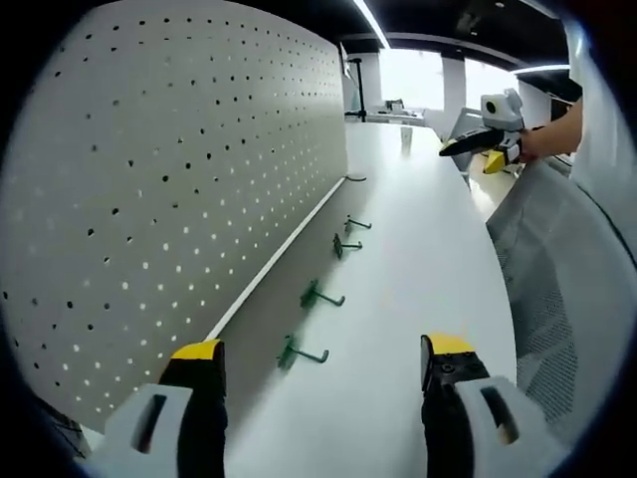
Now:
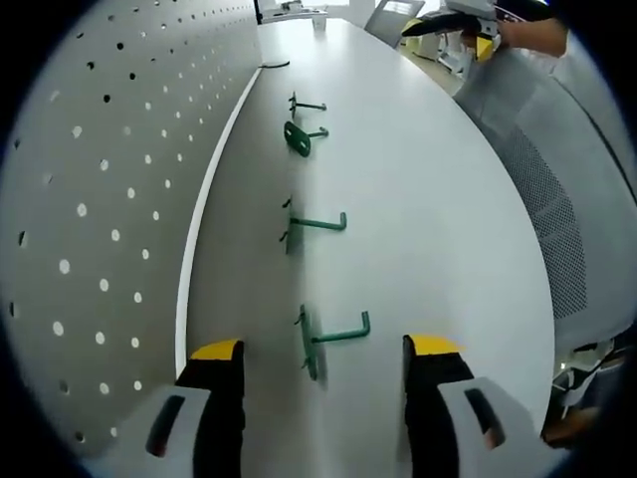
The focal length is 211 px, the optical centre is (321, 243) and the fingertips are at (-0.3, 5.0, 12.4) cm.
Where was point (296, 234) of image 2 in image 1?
[311, 300]
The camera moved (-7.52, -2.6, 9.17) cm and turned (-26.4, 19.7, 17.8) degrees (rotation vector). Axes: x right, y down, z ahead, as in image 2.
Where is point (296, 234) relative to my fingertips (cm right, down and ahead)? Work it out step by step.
Match in image 1: (311, 300)
Lens distortion: small
Without the rotation = (311, 300) rotated by (26.4, -19.7, -17.8) degrees = (239, 214)
Disparity in x = 239 - 296 = -57 px
Pixels from centre = 239 - 321 = -82 px
Depth = (focal length * move right - pixels from centre * move ahead) / disparity = (211 * (-7.52) - (-82) * 9.17) / (-57) = (-1586.72 - (-751.94)) / (-57) = -834.78 / (-57) = 14.6 cm
Right of the camera = (x - centre x) * depth / focal length = (296 - 321) * 14.6 / 211 = -1.7 cm
Down from the camera = (y - centre y) * depth / focal length = (234 - 243) * 14.6 / 211 = -0.6 cm
From the fingertips = (right, down, depth) - fingertips = (-1.7, -0.6, 14.6) - (-0.3, 5.0, 12.4) = (-1.4, -5.6, 2.2) cm
Is that point where the fingertips would close? no
